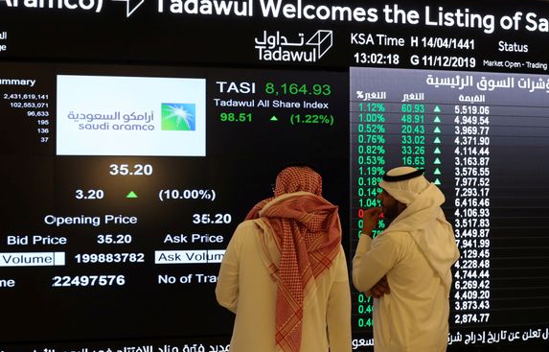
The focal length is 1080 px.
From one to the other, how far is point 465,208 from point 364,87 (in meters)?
0.98

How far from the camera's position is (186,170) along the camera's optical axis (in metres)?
6.20

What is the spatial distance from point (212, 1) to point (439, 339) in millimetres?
2484

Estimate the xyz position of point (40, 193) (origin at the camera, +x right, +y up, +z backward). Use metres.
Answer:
(-1.30, -0.10, -6.01)

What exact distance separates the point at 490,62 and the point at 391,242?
91.2 inches

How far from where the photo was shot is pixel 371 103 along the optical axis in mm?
6519

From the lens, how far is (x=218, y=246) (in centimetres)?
627

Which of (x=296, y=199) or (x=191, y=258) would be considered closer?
(x=296, y=199)

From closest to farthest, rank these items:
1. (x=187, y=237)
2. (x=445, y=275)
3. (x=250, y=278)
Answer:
(x=250, y=278) → (x=445, y=275) → (x=187, y=237)

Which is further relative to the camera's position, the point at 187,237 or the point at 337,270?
the point at 187,237

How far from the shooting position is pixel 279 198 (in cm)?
423

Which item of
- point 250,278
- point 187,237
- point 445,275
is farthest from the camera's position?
point 187,237

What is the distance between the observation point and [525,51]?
267 inches

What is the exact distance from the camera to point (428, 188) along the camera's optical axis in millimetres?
4982

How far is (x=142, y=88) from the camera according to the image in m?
6.15

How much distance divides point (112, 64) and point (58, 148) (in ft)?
1.83

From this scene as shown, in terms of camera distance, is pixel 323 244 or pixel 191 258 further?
pixel 191 258

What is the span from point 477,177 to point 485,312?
0.83m

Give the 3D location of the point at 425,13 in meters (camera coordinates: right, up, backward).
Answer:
(0.93, 0.99, -6.64)

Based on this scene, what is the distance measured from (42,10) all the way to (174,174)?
1.17 meters

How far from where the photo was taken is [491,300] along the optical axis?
6723 mm

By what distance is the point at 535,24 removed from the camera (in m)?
6.82

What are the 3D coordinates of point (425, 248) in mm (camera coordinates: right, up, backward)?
(679, -327, -4854)
